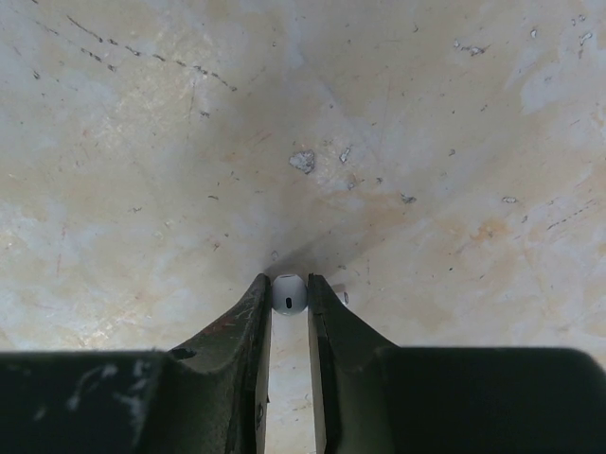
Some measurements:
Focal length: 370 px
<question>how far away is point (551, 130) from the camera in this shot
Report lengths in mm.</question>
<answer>135 mm</answer>
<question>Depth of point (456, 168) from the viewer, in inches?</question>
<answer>5.4 in</answer>
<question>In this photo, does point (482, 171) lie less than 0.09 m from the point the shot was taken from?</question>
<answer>no</answer>
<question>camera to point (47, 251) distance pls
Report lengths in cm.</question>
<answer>13.3 cm</answer>
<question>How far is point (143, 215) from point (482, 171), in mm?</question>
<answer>126 mm</answer>
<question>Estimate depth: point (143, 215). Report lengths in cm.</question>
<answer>13.1 cm</answer>
